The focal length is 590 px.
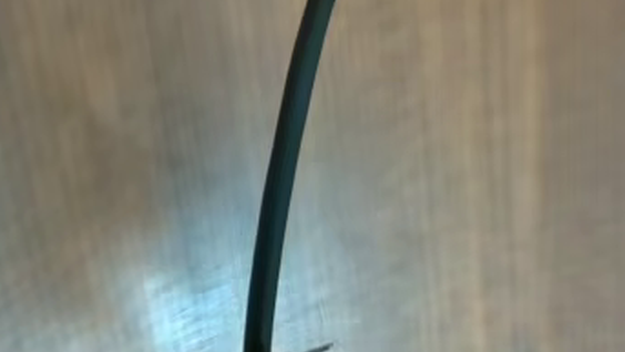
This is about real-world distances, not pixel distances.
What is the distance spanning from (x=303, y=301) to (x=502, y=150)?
7.0cm

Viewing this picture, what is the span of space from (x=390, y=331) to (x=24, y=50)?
0.116 m

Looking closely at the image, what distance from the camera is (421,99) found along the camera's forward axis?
0.157 meters

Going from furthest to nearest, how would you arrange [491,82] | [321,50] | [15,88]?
[491,82] → [321,50] → [15,88]

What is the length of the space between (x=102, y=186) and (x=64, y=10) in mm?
38

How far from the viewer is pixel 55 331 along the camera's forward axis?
0.128 m

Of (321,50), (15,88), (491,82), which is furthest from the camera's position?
(491,82)

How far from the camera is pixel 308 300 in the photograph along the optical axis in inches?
6.03

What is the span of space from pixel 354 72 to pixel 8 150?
0.266 ft

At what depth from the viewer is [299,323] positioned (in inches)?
6.04

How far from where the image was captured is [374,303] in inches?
6.38

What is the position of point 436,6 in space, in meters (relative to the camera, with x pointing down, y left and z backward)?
(-0.043, -0.031, -0.153)

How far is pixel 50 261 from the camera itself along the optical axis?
0.125 meters

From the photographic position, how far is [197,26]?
129mm

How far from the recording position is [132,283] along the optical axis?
133mm

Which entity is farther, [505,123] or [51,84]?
[505,123]

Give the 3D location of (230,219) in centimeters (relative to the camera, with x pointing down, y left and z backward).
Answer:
(1.1, 2.0, -14.0)

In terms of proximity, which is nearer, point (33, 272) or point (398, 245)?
point (33, 272)

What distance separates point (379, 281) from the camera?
0.529 ft

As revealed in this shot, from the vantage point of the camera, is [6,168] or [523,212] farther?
[523,212]

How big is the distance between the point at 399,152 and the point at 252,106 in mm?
42

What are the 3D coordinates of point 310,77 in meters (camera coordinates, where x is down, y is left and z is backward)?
(-0.023, 0.001, -0.142)

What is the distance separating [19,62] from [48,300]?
0.051 metres
